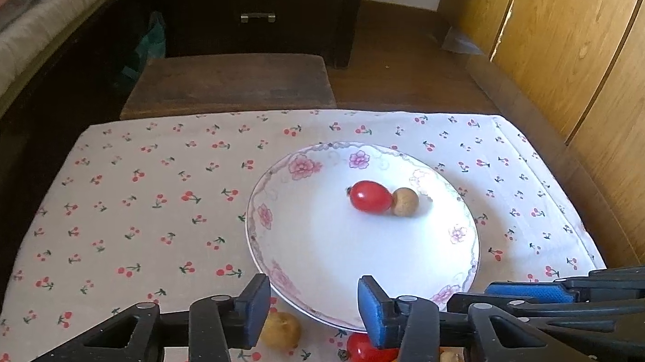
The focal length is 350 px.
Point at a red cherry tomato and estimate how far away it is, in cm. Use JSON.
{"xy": [369, 197], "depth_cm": 28.4}
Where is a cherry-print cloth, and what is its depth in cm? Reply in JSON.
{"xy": [142, 213], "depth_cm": 27.6}
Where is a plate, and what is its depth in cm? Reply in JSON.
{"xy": [313, 244], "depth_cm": 27.0}
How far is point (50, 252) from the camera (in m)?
0.230
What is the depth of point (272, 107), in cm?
39.7
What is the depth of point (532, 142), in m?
0.809
